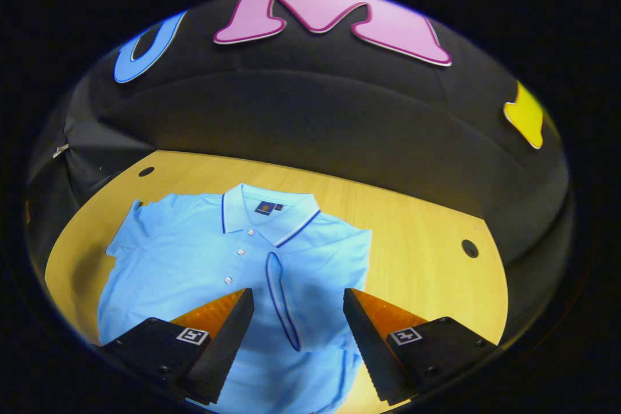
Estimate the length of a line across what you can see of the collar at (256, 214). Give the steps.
True size ≈ 15.4 cm
Opposite edges: (221, 209), (309, 222)
Apparent size = √((309 − 221)² + (222 − 209)²) = 89 px
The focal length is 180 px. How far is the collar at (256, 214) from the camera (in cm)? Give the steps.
Depth = focal length × true size ÷ apparent size = 180 × 15.4 ÷ 89 = 31.1 cm
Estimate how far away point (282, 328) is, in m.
0.166
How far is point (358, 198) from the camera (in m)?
0.360
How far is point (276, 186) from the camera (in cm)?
37.4
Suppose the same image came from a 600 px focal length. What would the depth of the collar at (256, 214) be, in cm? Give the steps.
Depth = focal length × true size ÷ apparent size = 600 × 15.4 ÷ 89 = 103.8 cm
